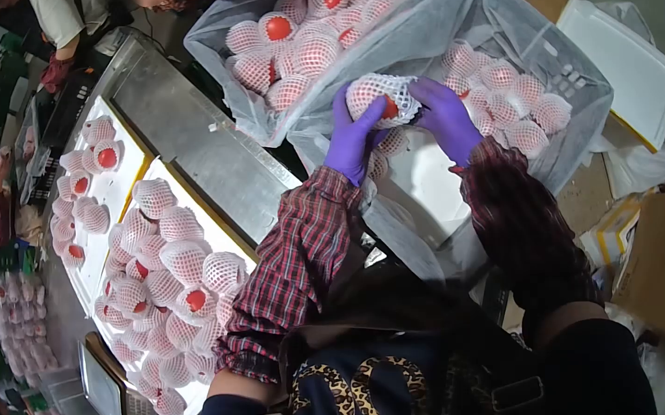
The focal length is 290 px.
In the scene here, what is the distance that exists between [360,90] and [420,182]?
334 millimetres

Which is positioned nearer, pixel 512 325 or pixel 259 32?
pixel 512 325

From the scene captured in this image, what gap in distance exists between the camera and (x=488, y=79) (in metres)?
0.516

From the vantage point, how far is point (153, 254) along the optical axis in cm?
51.0

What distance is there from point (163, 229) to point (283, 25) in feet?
1.604

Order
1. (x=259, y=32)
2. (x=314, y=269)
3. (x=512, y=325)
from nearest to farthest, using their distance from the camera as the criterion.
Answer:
(x=512, y=325) < (x=314, y=269) < (x=259, y=32)

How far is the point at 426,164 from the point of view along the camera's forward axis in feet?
2.057

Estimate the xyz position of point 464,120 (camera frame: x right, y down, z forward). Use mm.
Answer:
(158, -103, 306)

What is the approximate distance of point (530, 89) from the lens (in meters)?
0.448

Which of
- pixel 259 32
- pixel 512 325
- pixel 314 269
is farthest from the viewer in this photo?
pixel 259 32

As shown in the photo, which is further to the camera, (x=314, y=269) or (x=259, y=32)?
(x=259, y=32)

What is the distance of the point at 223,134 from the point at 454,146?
1.602ft

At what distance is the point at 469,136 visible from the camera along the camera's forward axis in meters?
0.309

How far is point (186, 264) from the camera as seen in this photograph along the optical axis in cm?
48.1

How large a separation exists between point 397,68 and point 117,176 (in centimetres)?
77.0

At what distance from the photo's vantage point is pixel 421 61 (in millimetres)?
456

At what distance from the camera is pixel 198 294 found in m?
0.497

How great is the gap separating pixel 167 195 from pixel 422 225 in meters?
0.568

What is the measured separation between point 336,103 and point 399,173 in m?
0.308

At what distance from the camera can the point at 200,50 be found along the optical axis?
461mm

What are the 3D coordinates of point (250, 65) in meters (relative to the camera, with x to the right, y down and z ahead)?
(-0.158, -0.268, 0.482)

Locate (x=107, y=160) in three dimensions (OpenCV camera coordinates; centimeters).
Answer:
(-63.3, -11.8, 61.0)
